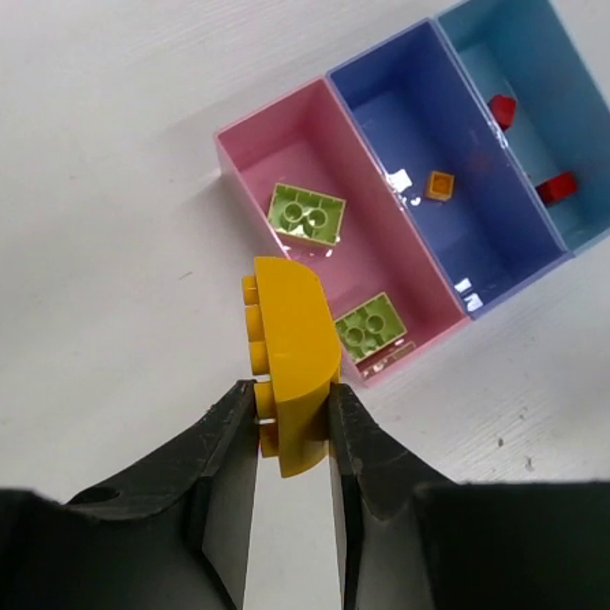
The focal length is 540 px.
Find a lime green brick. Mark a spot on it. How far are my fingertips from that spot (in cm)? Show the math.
Where the fingertips would meet: at (291, 393), depth ≈ 14.9 cm
Lime green brick: at (370, 326), depth ≈ 35.6 cm
Ahead = object depth - fingertip depth = 35.6 - 14.9 = 20.7 cm
Right of the fingertips ≈ 4.4 cm
Down from the fingertips ≈ -2.2 cm
Total distance = √(ahead² + right² + down²) = √(20.7² + 4.4² + (-2.2)²) = 21.3 cm
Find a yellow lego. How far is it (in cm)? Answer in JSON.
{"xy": [295, 347], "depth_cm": 13.9}
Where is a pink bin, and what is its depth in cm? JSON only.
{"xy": [300, 142], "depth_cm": 36.9}
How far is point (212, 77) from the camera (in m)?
0.367
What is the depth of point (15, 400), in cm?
34.7
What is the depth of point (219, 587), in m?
0.092
